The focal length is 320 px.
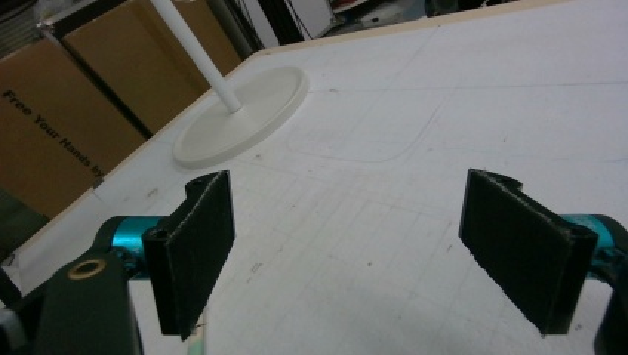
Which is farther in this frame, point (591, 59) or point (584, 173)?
point (591, 59)

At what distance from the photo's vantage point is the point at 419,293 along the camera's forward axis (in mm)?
161

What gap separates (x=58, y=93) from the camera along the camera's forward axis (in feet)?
5.087

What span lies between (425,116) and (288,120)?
0.543ft

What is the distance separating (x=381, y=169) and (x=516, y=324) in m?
0.131

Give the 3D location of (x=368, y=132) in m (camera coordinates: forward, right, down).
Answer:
(0.283, 0.047, -0.039)

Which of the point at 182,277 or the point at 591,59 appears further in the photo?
the point at 591,59

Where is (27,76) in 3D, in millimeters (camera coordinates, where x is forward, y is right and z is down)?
(1471, -1319, -464)

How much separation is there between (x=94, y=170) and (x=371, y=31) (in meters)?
1.783

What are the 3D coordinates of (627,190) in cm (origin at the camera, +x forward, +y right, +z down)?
(15.2, 14.9, 0.6)

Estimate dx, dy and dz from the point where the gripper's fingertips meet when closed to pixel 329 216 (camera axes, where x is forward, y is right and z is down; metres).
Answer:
(0.117, 0.002, 0.022)

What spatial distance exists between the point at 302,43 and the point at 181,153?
29.8 centimetres

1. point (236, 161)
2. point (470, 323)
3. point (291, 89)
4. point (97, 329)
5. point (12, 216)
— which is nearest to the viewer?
point (97, 329)

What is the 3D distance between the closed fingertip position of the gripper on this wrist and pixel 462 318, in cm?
8.8

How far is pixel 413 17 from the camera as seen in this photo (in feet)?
6.945

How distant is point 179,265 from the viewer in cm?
6.9

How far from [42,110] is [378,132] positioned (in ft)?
6.115

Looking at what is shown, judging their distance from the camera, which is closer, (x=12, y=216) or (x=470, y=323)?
(x=470, y=323)

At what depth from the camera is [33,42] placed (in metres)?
1.524

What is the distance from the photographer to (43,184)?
158.6 centimetres

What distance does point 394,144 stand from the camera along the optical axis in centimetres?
25.5

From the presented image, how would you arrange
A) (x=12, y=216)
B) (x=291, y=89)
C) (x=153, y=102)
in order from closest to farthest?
(x=291, y=89), (x=153, y=102), (x=12, y=216)

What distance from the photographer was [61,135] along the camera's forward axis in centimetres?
158.9

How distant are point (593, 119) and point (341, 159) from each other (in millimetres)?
165

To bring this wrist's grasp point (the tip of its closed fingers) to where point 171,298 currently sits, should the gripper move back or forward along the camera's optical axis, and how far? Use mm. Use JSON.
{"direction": "back", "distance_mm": 45}

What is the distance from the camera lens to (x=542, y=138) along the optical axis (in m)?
0.195

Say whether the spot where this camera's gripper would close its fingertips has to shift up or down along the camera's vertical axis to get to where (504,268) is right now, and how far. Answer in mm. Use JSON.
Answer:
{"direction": "down", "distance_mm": 17}
